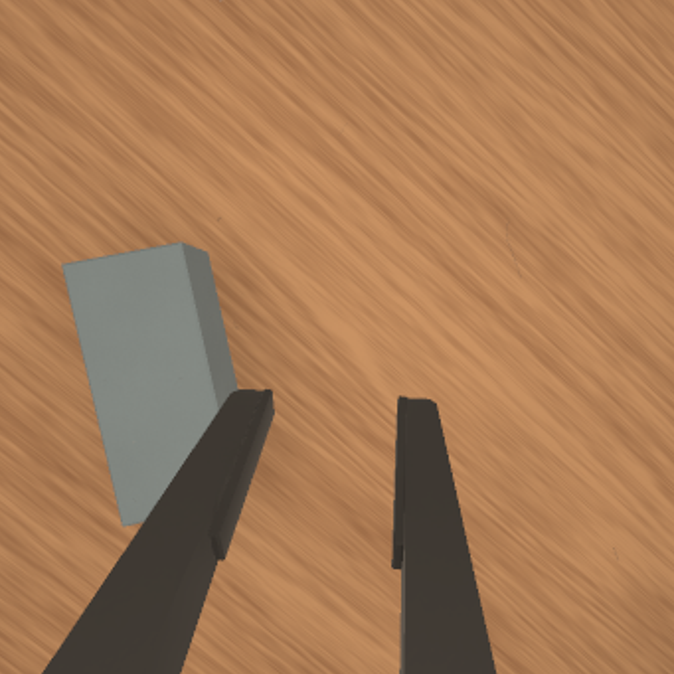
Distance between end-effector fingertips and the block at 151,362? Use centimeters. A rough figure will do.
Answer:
7
